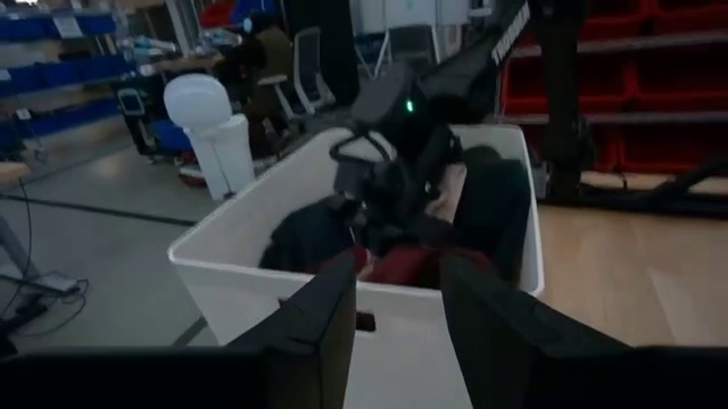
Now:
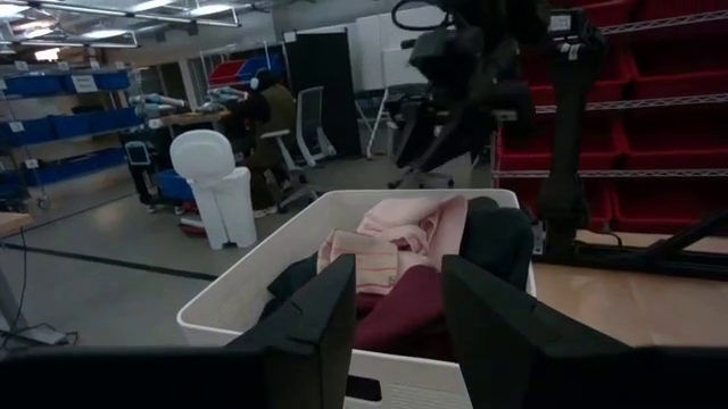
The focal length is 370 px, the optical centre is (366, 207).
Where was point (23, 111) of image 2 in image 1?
[7, 59]
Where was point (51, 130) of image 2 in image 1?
[39, 78]
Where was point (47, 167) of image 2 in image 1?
[40, 118]
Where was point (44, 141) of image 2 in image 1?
[34, 90]
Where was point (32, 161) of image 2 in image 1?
[23, 112]
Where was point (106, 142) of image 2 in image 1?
[98, 92]
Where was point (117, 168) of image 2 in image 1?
[112, 119]
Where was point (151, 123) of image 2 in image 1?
[143, 70]
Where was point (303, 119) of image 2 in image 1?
[300, 65]
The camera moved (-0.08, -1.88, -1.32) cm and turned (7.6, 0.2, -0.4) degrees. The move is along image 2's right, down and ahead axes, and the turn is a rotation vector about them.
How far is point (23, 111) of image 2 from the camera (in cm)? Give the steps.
In image 1: (7, 59)
Lens distortion: small
Corrected for the turn = (7, 59) rotated by (-7.6, -0.2, 0.4) degrees = (21, 111)
Shift in x = 21 − 23 = -2 px, too small to triangulate
Depth ≈ 344.1 cm
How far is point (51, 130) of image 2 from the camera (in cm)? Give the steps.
In image 1: (39, 78)
Lens distortion: small
Corrected for the turn = (39, 78) rotated by (-7.6, -0.2, 0.4) degrees = (49, 128)
Shift in x = 49 − 51 = -2 px, too small to triangulate
Depth ≈ 364.3 cm
